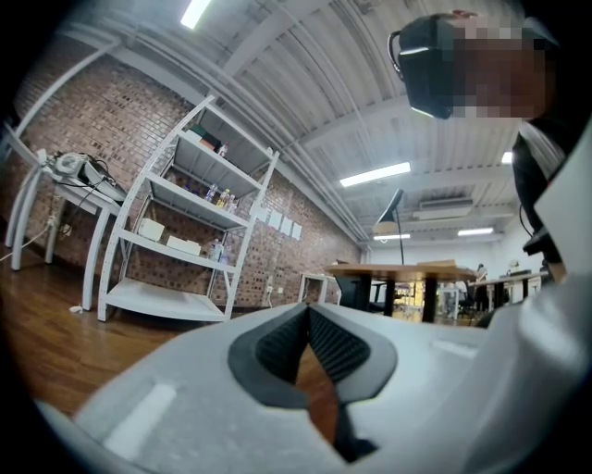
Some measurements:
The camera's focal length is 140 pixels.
Need to know the nearer one: the spot at <419, 231> or the spot at <266, 227>. Reply in plain English.
the spot at <266, 227>
Need depth of the spot at <316, 238> from the camera. Reply in plain English.
Maybe 3.01 m.
What's the range from the camera to the spot at <378, 193>? Reply in plain English.
2.83 m, roughly.
Out of the spot at <271, 195> and the spot at <199, 302>, which is closer in? Reply in plain English.
The spot at <199, 302> is in front.
I want to know how far the spot at <347, 293> is from the camera. Reply in plain English.
Its depth is about 1.58 m.
I'd like to know the distance between the spot at <266, 227> and the spot at <316, 238>. Reply in plain English.
Best guess: 1.33 m.
